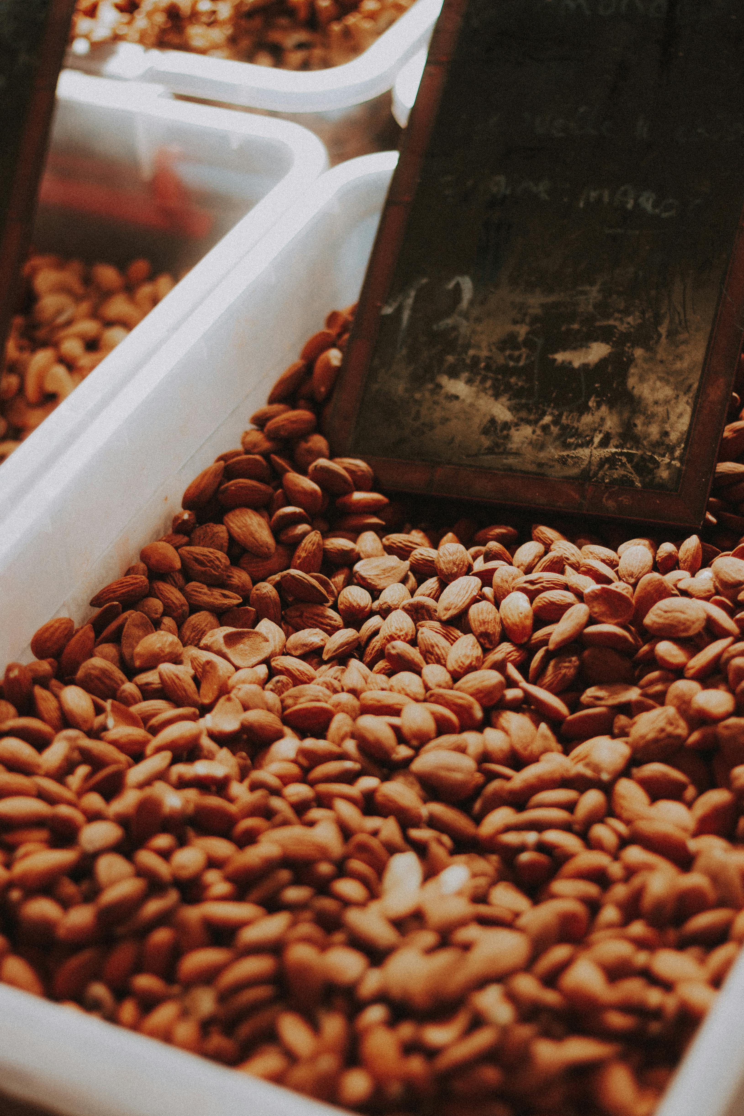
Query: Find the distance between the whole almond near 239,646 and the camera.
A. 7.2 cm B. 22.2 cm C. 12.6 cm D. 39.2 cm
Result: D
Query: From this vantage point, how far off is the surface at 447,787?
A. 156.7 cm B. 73.2 cm C. 34.2 cm D. 335.5 cm
Result: C
Query: So how far is the surface at 447,787 from the surface at 466,337?
A. 10.9 cm B. 16.4 cm
Result: B
Query: I'm wondering how far the whole almond near 239,646 is from the surface at 10,573.
A. 14.0 cm B. 7.2 cm
Result: B
Query: How far is the surface at 602,95 from me, looking through this camera?
A. 7.2 cm B. 23.4 cm C. 42.2 cm D. 13.0 cm
Result: C
Query: Depth of the surface at 10,573 from the viewer?
A. 85.9 cm B. 57.0 cm C. 25.2 cm D. 37.9 cm
Result: D
Query: Give me the range from the camera to the surface at 466,337.
A. 43.1 cm B. 25.6 cm C. 72.7 cm D. 122.6 cm
Result: A
